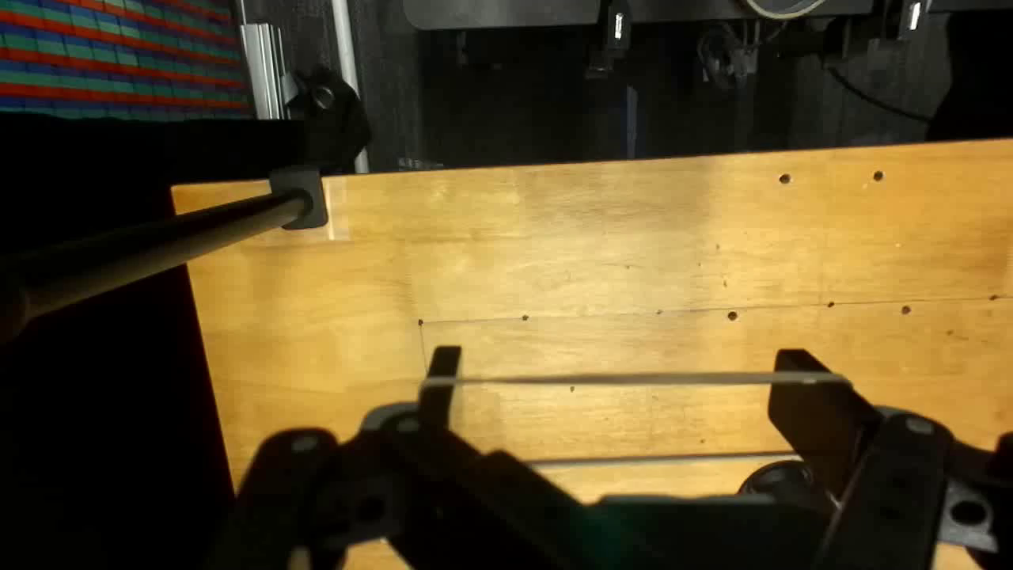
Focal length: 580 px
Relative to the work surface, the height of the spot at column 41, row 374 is 8.5 cm.
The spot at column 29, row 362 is 9.1 cm above the work surface.
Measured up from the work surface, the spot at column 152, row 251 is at 23.8 cm.
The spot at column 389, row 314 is 0.0 cm above the work surface.
